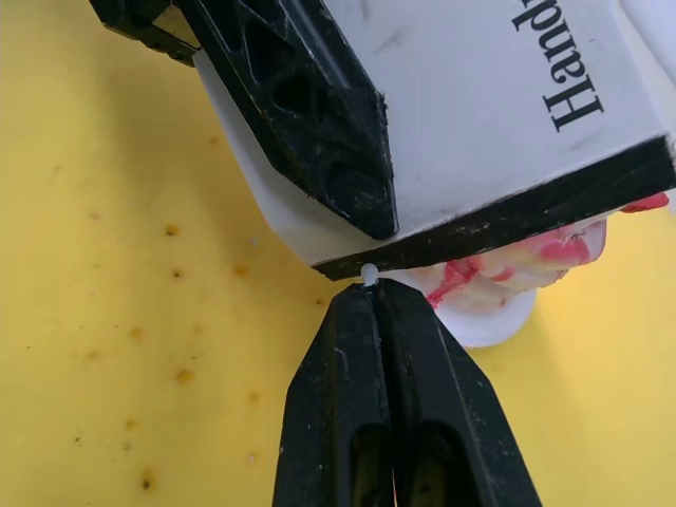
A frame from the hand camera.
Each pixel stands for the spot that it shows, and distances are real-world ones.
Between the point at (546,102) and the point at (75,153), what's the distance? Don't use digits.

Sixteen centimetres.

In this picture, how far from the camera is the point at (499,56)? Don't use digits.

Eight centimetres.

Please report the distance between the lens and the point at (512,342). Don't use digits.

Twenty-one centimetres.

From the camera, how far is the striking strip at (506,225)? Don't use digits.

Nine centimetres.

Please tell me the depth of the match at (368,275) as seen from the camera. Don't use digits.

Eleven centimetres.

